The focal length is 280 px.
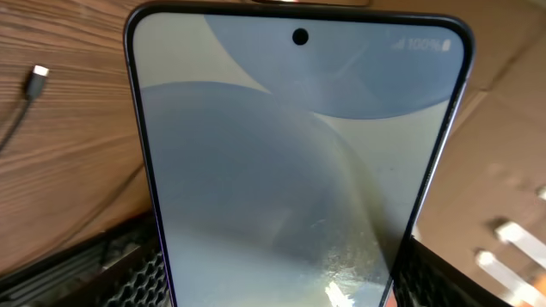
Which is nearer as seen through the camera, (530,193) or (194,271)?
(194,271)

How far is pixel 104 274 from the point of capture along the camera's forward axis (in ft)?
0.238

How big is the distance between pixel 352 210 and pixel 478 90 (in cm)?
87.6

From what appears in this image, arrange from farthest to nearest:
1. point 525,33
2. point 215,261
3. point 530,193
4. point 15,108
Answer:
point 530,193, point 525,33, point 15,108, point 215,261

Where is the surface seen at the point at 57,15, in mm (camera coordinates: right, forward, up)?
(-184, 235, 118)

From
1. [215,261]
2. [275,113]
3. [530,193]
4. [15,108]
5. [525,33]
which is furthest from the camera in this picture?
[530,193]

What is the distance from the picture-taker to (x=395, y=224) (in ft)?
0.261

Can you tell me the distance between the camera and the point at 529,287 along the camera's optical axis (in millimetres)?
803

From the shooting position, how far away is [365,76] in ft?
0.201

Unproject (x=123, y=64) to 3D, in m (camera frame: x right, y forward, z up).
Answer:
(-0.172, 0.318, 0.102)

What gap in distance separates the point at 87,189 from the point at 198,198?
39.1 cm

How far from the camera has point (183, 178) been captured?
0.244 feet

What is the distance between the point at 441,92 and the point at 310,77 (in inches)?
1.16

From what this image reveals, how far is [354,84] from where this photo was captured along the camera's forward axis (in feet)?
0.204

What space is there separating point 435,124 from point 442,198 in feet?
2.998

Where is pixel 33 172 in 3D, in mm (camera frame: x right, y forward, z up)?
(-263, 304, -21)

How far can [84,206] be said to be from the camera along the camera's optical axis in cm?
40.2

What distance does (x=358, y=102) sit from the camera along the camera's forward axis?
64 millimetres

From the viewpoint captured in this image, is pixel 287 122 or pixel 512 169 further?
pixel 512 169

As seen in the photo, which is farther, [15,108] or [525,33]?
[525,33]

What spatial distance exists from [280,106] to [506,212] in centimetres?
99.1

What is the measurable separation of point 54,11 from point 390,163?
0.294 m

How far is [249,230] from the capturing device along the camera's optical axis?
0.268 feet
